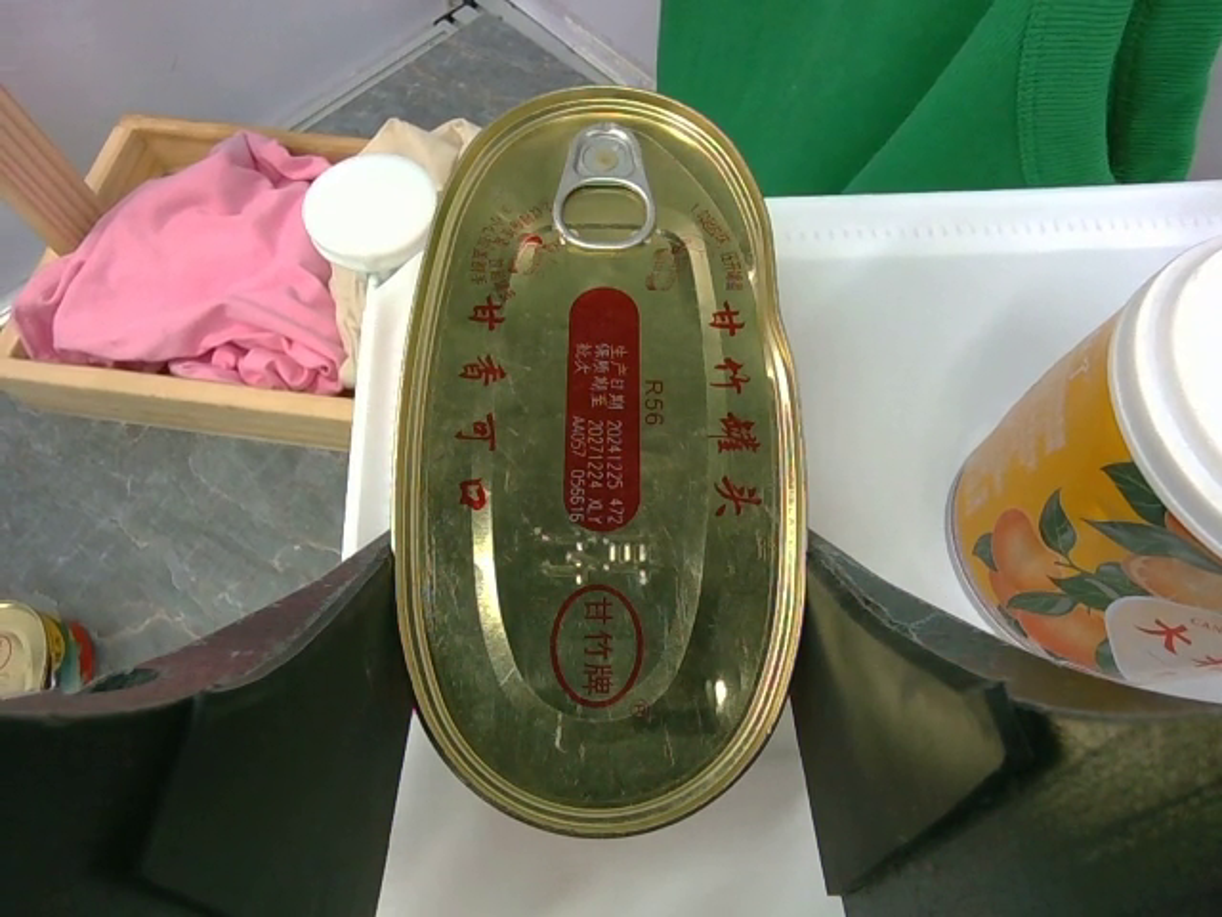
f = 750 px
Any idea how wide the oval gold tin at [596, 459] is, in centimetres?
6.9 centimetres.
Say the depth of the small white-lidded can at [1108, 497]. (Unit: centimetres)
12.0 centimetres.
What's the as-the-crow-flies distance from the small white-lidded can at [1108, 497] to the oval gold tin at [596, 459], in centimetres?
8.4 centimetres.
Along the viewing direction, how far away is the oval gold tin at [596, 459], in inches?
5.1 inches.
